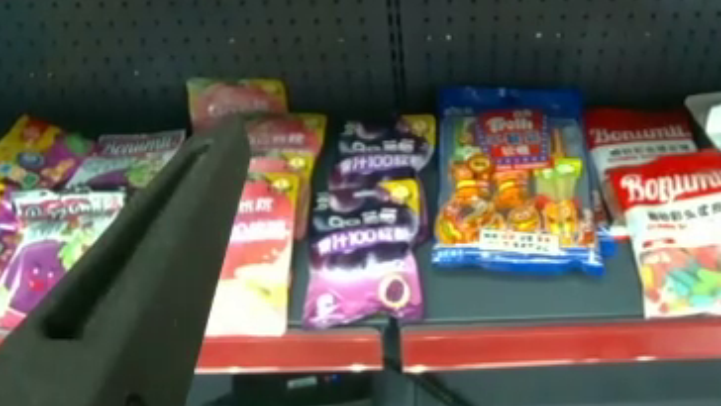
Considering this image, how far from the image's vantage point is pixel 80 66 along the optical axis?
2.529 ft

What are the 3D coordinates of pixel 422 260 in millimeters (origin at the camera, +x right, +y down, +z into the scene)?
(63, 55, 624)

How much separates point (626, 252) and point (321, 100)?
38.1 centimetres

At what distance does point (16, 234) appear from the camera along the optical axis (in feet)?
2.343

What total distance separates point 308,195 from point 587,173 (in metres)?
0.288

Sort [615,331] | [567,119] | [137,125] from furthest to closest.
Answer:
[137,125] → [567,119] → [615,331]

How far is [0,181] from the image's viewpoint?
75.6 centimetres

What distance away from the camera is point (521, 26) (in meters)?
0.685

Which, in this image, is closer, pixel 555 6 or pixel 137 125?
pixel 555 6

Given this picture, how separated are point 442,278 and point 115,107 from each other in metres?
0.449

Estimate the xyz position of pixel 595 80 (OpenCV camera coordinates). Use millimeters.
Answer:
(275, -142, 722)

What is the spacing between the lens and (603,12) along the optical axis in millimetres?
665

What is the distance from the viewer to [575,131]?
67.4 cm

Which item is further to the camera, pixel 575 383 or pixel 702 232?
pixel 575 383

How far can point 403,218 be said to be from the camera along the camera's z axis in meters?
0.648

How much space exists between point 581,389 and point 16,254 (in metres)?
0.723

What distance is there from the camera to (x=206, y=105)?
766mm

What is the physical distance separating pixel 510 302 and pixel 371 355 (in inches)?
5.29

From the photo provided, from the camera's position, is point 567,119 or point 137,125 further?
point 137,125

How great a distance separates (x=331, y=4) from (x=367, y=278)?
0.960ft

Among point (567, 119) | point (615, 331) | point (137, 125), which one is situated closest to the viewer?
point (615, 331)

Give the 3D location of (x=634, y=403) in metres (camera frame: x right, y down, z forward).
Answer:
(0.396, 0.289, 0.899)

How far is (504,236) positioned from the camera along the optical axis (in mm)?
600
